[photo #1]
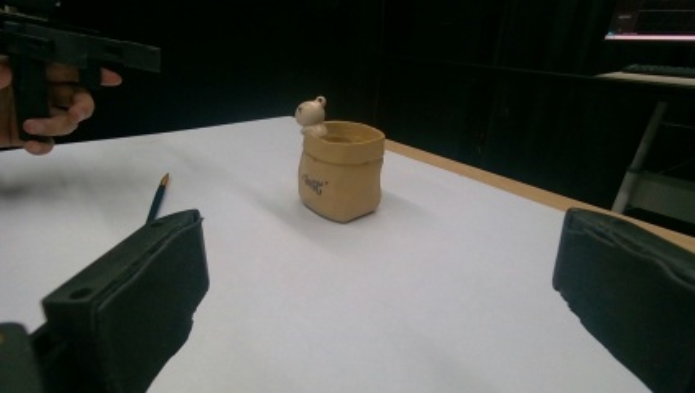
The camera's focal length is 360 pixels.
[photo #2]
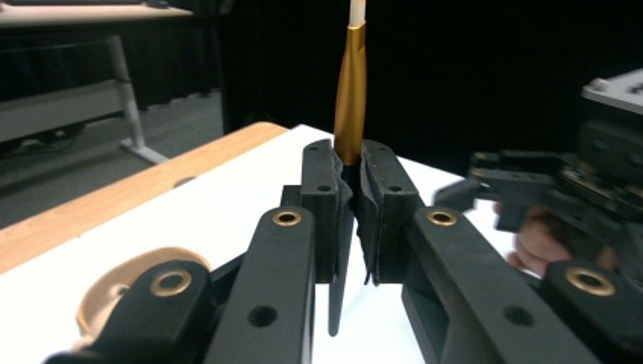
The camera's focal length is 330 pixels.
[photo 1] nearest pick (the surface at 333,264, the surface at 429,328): The surface at 429,328.
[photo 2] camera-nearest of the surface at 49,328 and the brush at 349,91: The brush at 349,91.
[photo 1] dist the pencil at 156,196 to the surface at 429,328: 11.3 inches.
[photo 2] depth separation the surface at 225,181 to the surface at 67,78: 47.2 inches.
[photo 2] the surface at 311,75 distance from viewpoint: 46.1 inches.
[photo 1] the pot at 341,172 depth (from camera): 12.3 inches.
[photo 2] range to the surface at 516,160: 9.1 inches.
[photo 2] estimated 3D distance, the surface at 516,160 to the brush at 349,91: 7.2 inches.
